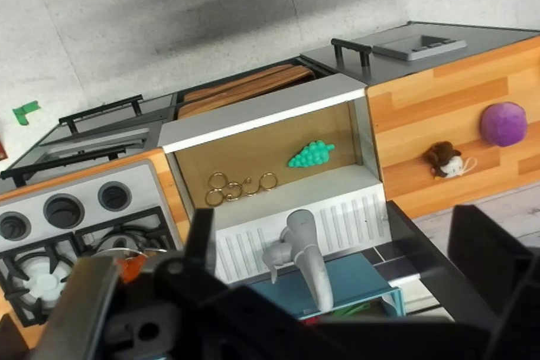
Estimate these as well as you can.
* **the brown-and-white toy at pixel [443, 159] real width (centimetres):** 5.1
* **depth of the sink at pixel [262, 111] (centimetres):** 74.6
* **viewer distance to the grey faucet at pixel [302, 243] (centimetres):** 60.7
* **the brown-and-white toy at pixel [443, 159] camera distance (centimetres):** 66.6
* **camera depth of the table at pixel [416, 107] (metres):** 0.675
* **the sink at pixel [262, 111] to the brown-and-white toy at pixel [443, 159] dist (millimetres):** 301
